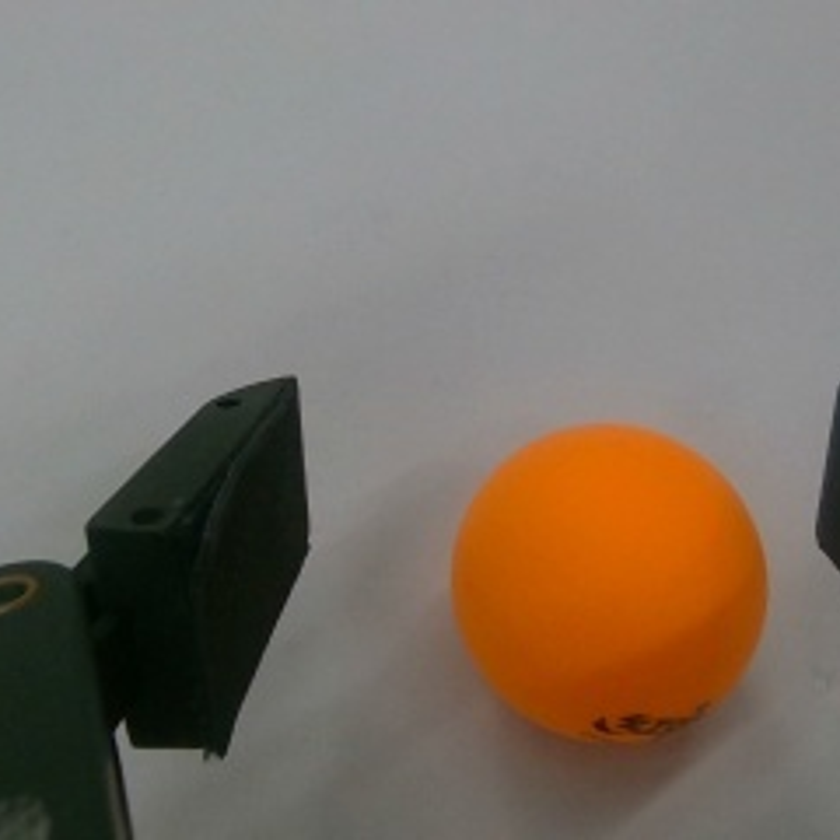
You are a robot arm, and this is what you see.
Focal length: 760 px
Question: At what distance from the camera does the orange ball appear, in m? Tell me briefly.
Answer: It's roughly 0.084 metres from the lens.

Question: Hey, how wide's the orange ball, in m? Tell me briefly.
Answer: Roughly 0.037 metres.

